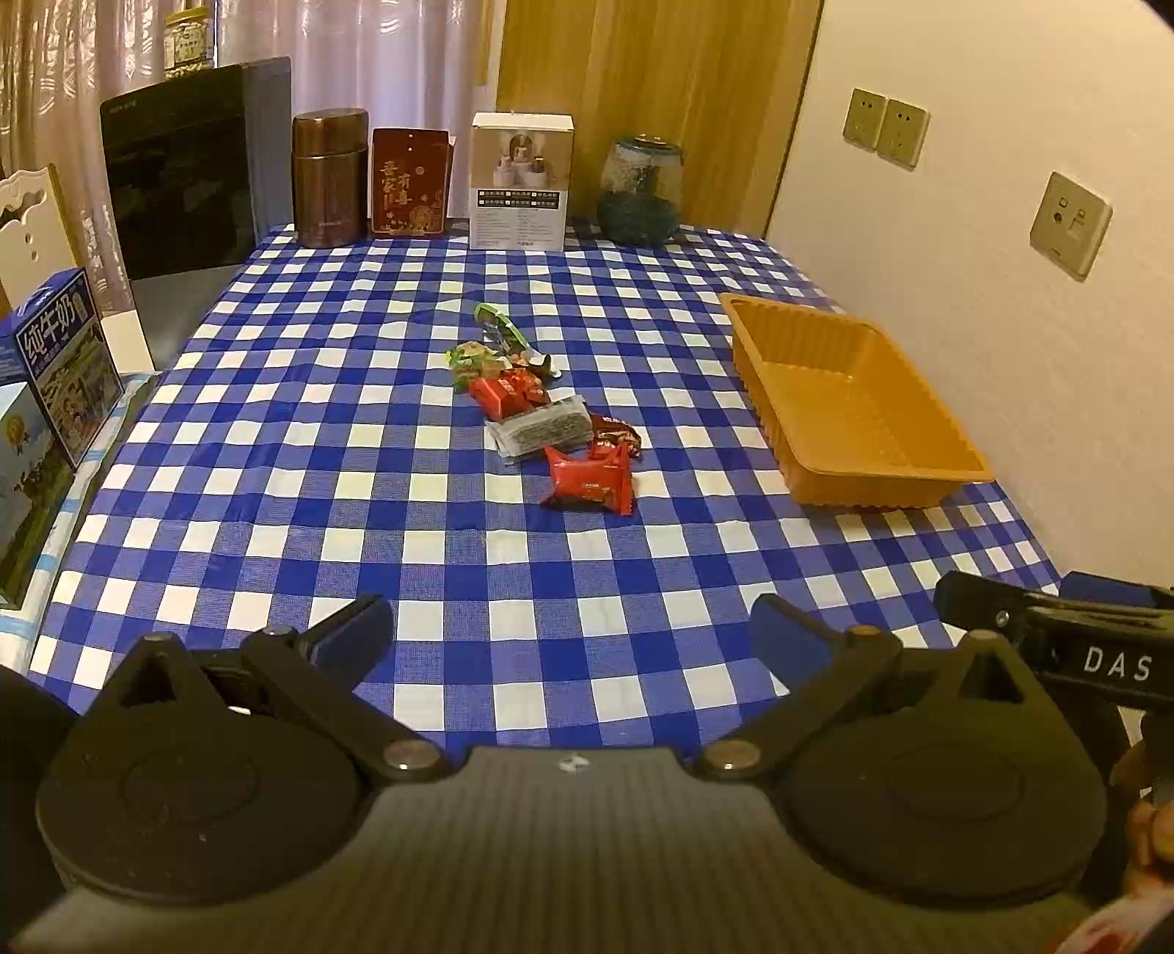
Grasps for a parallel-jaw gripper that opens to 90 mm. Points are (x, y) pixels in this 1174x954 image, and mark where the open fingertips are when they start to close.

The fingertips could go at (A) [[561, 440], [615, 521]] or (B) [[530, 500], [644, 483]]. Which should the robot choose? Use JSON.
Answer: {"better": "B", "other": "slips"}

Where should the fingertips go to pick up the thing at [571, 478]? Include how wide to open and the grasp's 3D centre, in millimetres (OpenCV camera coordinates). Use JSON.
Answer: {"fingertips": [[536, 498], [638, 474]], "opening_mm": 83, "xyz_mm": [14, 16, 397]}

